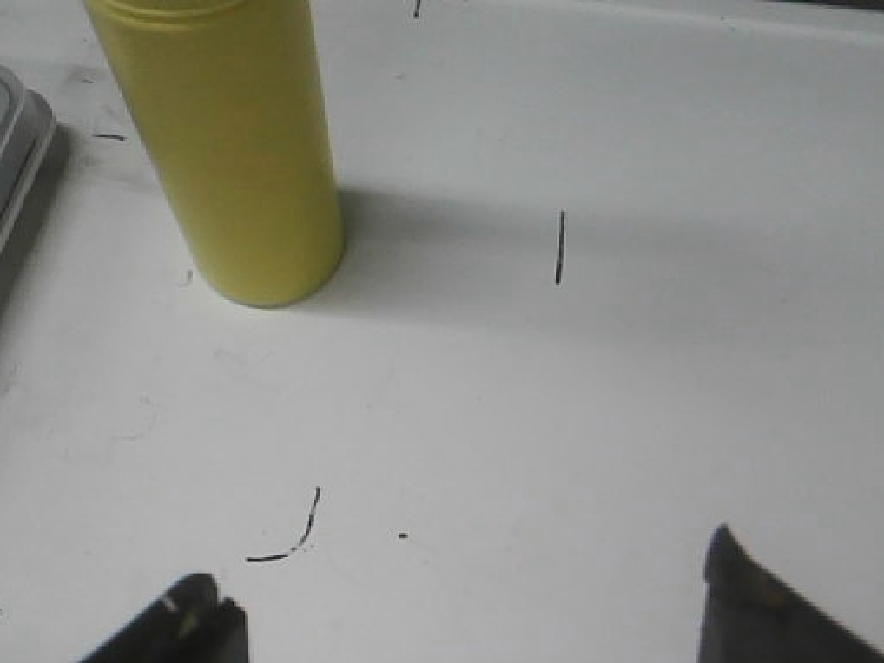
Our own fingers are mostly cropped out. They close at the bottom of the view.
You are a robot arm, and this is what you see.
[request] How far are the pincers' tips from the bottle? Roughly is fine. Spell it out.
[reply] Eight inches
